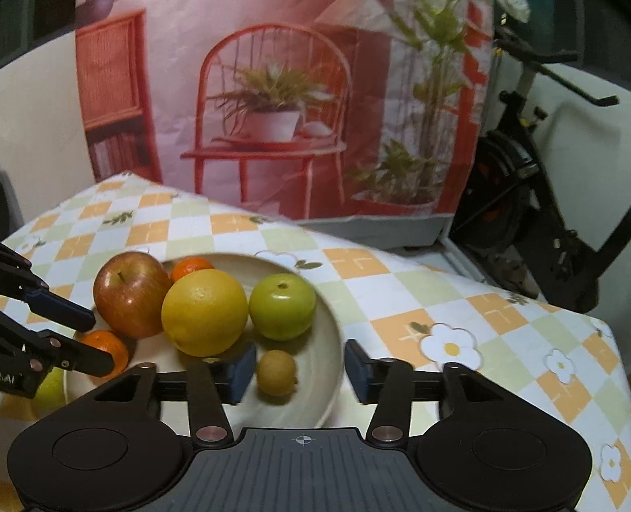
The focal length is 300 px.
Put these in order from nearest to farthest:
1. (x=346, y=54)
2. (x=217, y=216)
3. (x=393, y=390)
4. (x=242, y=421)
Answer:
(x=393, y=390), (x=242, y=421), (x=217, y=216), (x=346, y=54)

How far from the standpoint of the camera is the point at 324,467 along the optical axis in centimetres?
4.4

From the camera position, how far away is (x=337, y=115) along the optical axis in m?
0.778

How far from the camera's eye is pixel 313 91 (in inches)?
28.38

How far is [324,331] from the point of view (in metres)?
0.200

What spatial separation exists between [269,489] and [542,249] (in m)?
1.097

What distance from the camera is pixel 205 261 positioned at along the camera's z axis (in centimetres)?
22.8

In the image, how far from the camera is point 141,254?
0.622 ft

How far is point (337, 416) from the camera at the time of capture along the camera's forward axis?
16.7cm

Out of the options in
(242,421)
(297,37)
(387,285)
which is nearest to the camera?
(242,421)

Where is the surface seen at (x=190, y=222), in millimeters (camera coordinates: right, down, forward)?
(-157, -44, 355)

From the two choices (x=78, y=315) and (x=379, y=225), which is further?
(x=379, y=225)

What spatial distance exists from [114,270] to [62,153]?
3.693 ft

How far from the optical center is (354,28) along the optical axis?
2.067 ft

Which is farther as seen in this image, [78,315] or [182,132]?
[182,132]

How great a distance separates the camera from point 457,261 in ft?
3.751

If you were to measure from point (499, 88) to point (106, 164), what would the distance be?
1.343m

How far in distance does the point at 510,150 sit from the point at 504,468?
1128mm

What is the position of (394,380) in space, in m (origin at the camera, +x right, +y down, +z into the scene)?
(0.025, 0.038, 0.085)

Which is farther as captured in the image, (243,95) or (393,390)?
(243,95)

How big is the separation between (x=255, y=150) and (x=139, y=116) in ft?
1.109

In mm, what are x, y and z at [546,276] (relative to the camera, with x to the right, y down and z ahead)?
(793, 51, 796)

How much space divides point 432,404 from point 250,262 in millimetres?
181
